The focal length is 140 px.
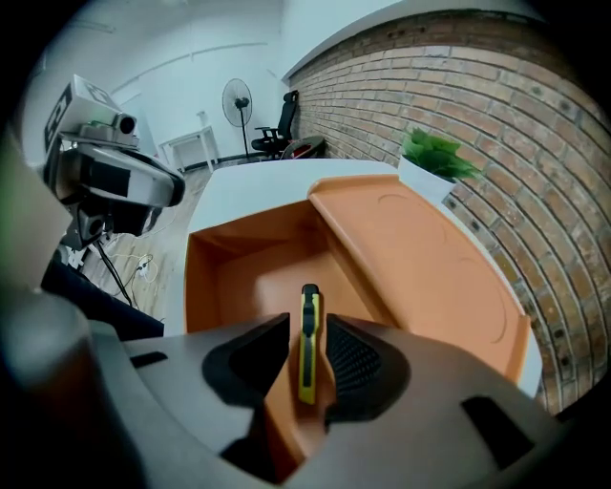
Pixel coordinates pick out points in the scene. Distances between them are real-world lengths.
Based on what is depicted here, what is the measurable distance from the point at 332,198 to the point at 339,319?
0.11m

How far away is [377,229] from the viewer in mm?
113

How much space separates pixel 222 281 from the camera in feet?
0.47

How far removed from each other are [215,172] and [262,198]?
8.66 inches

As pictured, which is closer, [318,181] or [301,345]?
[301,345]

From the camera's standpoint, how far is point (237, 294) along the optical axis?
0.14 metres

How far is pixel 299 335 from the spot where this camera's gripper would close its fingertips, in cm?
3.1

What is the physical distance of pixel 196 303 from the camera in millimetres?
92

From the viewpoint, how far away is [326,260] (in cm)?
16.2

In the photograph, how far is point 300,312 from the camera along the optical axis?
0.13 meters

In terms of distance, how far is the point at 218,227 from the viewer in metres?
0.12

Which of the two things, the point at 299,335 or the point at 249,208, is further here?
the point at 249,208

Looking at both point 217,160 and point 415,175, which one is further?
point 217,160

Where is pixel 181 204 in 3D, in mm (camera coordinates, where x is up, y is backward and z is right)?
(506, -1470, -1607)

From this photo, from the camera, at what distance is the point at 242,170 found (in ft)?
1.13

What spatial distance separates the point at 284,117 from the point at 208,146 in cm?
160.9

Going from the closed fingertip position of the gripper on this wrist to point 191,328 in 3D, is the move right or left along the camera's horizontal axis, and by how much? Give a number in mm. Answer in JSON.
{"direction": "left", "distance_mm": 72}

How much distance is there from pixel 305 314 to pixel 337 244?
71mm

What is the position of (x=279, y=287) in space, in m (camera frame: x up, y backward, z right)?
(-0.044, -0.142, -0.029)

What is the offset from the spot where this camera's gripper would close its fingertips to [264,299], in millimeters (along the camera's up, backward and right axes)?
(-1, -27, -35)

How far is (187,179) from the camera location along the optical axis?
1.94 m

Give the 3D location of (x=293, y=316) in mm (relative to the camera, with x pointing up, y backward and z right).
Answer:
(-67, -125, -13)

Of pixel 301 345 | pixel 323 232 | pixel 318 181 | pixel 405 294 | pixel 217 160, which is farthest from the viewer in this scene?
pixel 217 160

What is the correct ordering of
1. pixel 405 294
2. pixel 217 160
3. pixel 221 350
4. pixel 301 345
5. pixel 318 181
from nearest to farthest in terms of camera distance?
pixel 221 350
pixel 405 294
pixel 301 345
pixel 318 181
pixel 217 160

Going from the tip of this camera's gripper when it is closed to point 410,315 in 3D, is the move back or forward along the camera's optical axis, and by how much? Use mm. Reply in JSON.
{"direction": "back", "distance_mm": 36}

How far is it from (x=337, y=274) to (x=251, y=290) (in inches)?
3.60

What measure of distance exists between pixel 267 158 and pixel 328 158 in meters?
1.61
